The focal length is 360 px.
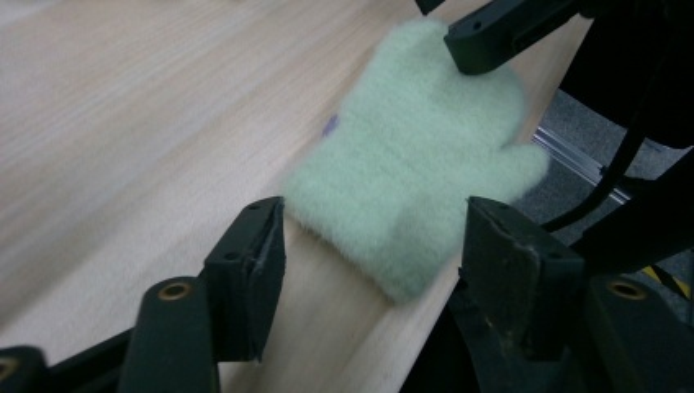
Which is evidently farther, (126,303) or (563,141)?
(563,141)

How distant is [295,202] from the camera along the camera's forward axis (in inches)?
4.64

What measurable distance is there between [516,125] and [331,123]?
0.253 feet

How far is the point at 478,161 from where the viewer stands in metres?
0.12

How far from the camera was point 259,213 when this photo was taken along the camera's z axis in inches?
3.28

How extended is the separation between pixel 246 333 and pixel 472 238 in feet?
0.19

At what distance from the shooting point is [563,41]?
0.22 meters

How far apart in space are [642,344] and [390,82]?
11.7 centimetres

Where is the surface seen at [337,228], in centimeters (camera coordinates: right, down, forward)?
(-0.2, 1.1, 11.5)

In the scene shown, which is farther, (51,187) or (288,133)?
(288,133)

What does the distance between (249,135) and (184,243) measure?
4.7 cm

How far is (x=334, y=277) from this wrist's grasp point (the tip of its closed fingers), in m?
0.03

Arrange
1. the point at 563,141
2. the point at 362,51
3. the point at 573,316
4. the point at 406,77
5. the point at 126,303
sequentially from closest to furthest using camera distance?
1. the point at 573,316
2. the point at 126,303
3. the point at 406,77
4. the point at 362,51
5. the point at 563,141

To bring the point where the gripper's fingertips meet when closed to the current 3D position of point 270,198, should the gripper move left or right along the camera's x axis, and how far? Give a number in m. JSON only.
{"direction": "left", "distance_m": 0.030}

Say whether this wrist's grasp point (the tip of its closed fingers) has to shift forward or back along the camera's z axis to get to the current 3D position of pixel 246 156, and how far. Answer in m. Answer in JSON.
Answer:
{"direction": "forward", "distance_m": 0.019}

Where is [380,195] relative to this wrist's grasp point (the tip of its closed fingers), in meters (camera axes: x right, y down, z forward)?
(0.000, -0.007, -0.005)

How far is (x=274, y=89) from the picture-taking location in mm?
148

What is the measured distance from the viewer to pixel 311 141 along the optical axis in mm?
141

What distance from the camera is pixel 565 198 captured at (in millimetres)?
935

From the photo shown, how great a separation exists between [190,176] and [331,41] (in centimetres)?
9.4

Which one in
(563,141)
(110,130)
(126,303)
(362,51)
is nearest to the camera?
(126,303)

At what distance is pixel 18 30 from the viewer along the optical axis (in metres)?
0.13

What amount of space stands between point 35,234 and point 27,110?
0.152 feet

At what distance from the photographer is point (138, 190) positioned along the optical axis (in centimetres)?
11.6

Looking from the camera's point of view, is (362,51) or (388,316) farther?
(362,51)

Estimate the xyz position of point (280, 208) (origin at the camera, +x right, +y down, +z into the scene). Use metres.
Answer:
(-0.016, 0.003, 0.090)

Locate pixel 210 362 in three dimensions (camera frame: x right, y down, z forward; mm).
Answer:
(-19, 23, 49)
